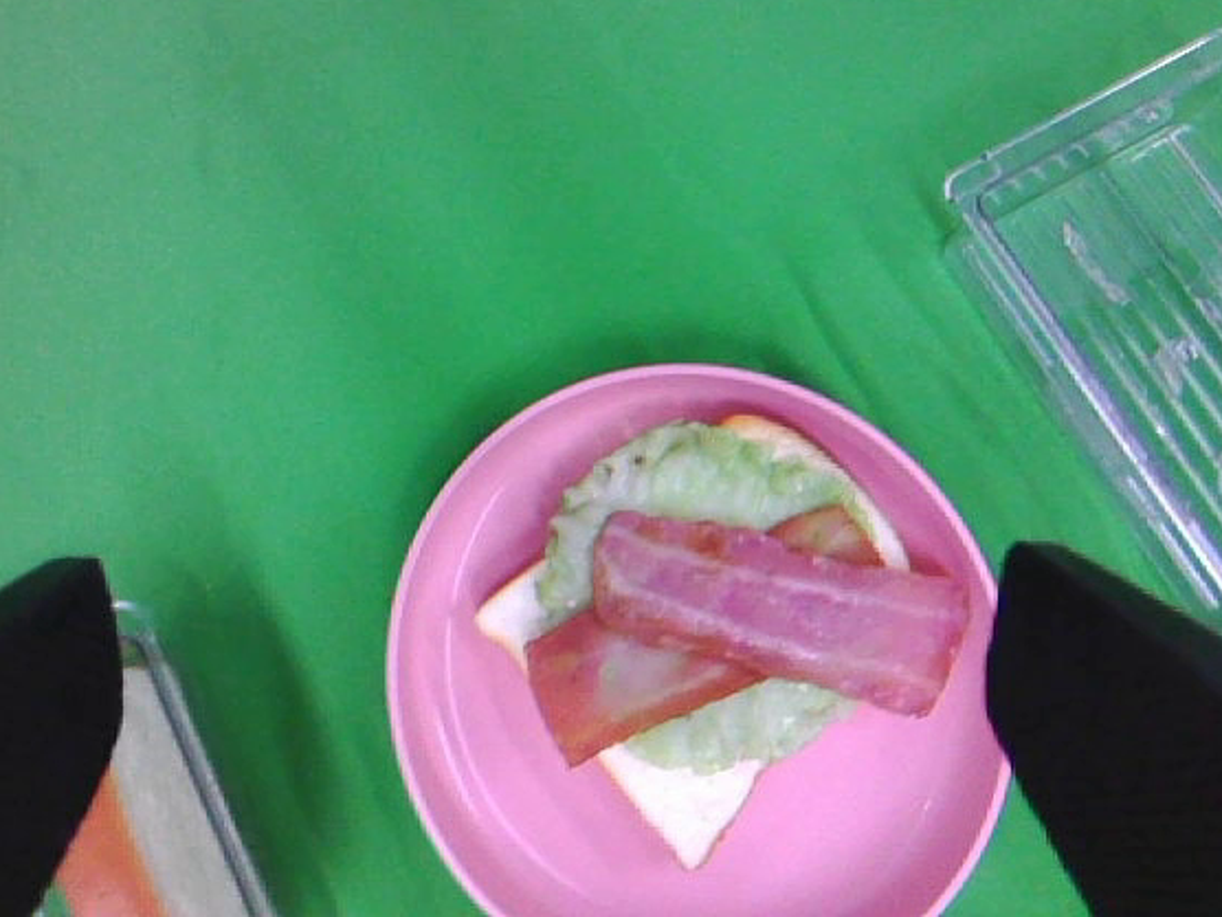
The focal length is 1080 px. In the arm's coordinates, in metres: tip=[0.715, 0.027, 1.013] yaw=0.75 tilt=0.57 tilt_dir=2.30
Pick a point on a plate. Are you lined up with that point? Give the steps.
Plate: at (869, 823)
Spot straight below the gripper: (523, 589)
Gap right in the picture ≈ 0.119 m
Gap up in the picture ≈ -0.076 m
Picture right, in the arm's axes = (cos(yaw), sin(yaw)) = (cos(0.75), sin(0.75)) = (0.732, 0.682)
Picture up, in the arm's axes = (-sin(yaw), cos(yaw)) = (-0.682, 0.732)
Move = gap right × picture right + gap up × picture up = 0.119 × (0.732, 0.682) + (-0.076) × (-0.682, 0.732) = (0.139, 0.026) m
Goal = tip + move = (0.715, 0.027) + (0.139, 0.026) = (0.854, 0.053) m
Distance to move = √(0.139² + 0.026²) = 0.141 m
Lined up (within 0.02 m)? 0.141 ≥ 0.02, so no
